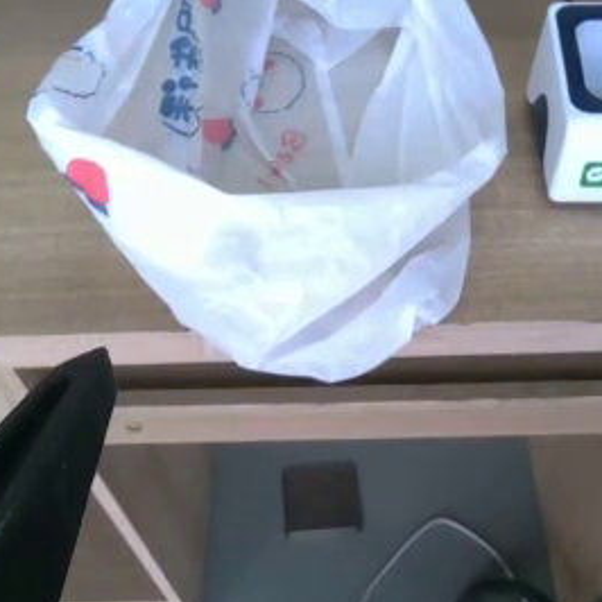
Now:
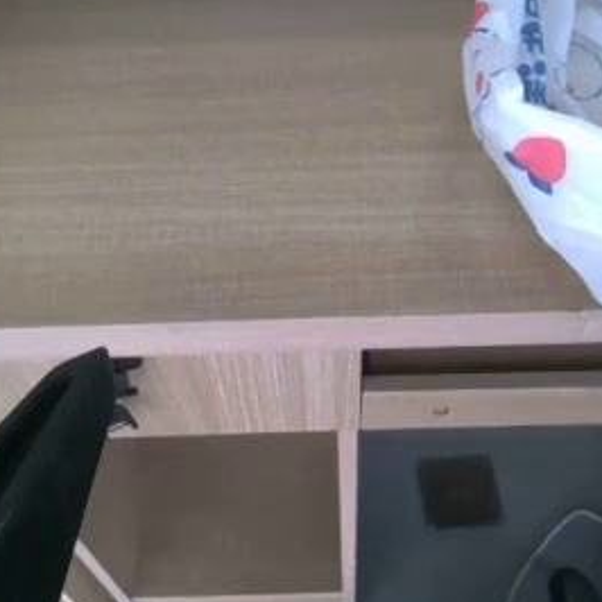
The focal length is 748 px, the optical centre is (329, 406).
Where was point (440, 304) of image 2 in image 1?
[50, 324]
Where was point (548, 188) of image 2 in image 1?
[104, 210]
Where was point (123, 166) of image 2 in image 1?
out of view
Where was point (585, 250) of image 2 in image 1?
[150, 271]
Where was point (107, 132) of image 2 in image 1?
out of view
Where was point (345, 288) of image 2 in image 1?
out of view
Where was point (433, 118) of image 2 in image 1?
hidden
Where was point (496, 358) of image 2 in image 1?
[178, 374]
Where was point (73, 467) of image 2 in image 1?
on the gripper
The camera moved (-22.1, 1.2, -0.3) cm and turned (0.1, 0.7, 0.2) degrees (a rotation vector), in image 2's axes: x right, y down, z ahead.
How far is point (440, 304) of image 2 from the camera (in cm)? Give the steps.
Same point in image 1: (50, 324)
Lens distortion: small
Without the rotation = (50, 324) rotated by (-0.1, -0.7, -0.2) degrees = (39, 326)
Shift in x = 39 − 440 = -401 px
Pixels from centre = 39 − 329 = -290 px
Depth = (focal length × move right − pixels from centre × move ahead) / shift = (748 × (-22.1) − (-290) × (-0.3)) / (-401) = (-16530.8 − 87) / (-401) = -16617.8 / (-401) = 41.4 cm
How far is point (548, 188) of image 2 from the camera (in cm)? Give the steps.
Same point in image 1: (104, 210)
Lens distortion: small
Without the rotation = (104, 210) rotated by (-0.1, -0.7, -0.2) degrees = (93, 211)
Shift in x = 93 − 548 = -455 px
Pixels from centre = 93 − 329 = -236 px
Depth = (focal length × move right − pixels from centre × move ahead) / shift = (748 × (-22.1) − (-236) × (-0.3)) / (-455) = (-16530.8 − 70.8) / (-455) = -16601.6 / (-455) = 36.5 cm
